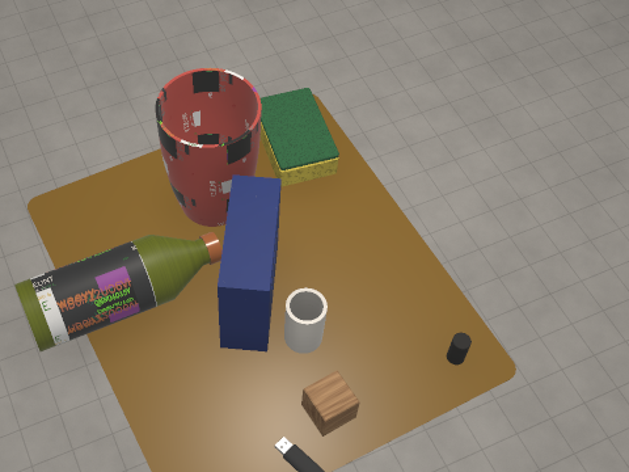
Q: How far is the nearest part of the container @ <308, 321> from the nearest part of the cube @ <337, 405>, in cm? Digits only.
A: 4.0
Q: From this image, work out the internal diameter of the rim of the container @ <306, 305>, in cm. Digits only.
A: 3.1
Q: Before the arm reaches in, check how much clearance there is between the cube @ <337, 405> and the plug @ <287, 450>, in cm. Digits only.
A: 2.4
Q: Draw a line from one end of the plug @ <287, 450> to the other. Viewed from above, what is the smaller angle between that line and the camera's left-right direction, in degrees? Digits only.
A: 42
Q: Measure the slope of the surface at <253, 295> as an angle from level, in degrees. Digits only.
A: 88
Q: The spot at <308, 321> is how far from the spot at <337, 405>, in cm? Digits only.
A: 7.9
